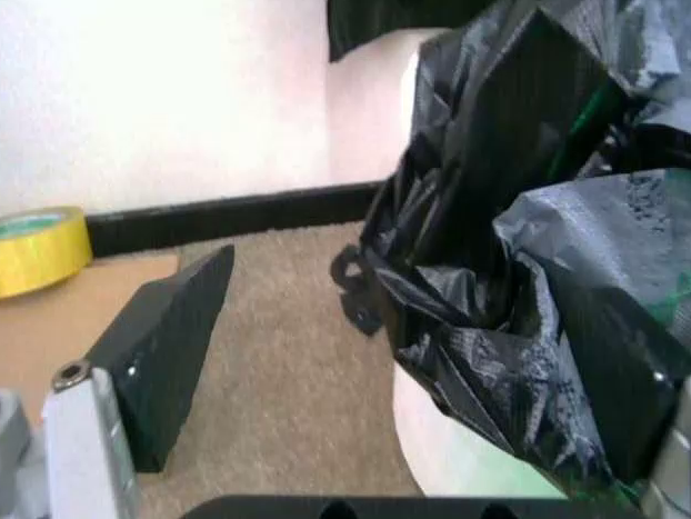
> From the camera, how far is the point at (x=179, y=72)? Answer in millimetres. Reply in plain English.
About 426 mm.
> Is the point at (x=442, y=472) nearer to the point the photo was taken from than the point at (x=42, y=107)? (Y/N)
Y
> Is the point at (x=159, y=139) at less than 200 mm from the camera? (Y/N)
N
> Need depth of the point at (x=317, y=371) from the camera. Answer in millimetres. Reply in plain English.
Maybe 427 mm.
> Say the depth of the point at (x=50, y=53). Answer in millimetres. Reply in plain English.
The point at (x=50, y=53) sits about 394 mm away.
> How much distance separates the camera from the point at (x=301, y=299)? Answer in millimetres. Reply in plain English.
Approximately 492 mm.
